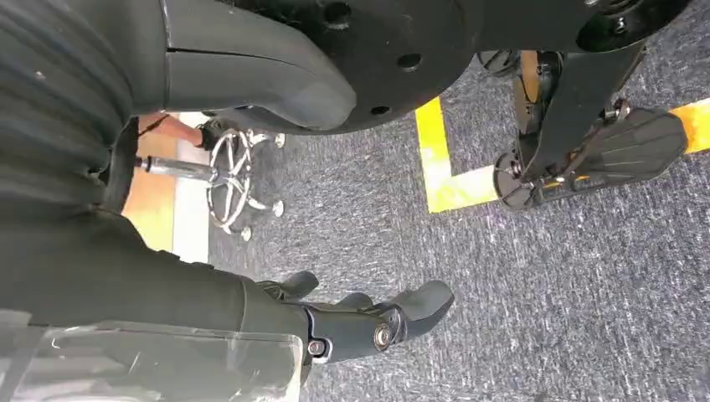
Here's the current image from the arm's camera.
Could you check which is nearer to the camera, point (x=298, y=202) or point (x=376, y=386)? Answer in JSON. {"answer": "point (x=376, y=386)"}
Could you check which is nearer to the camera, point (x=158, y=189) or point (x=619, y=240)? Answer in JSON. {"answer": "point (x=619, y=240)"}
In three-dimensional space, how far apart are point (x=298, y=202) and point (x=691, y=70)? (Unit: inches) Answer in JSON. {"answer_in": 32.6}
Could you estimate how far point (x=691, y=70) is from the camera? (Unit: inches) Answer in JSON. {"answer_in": 17.4}
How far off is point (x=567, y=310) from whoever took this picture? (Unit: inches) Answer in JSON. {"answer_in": 20.5}
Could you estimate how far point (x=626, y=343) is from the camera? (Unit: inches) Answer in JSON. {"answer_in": 18.5}
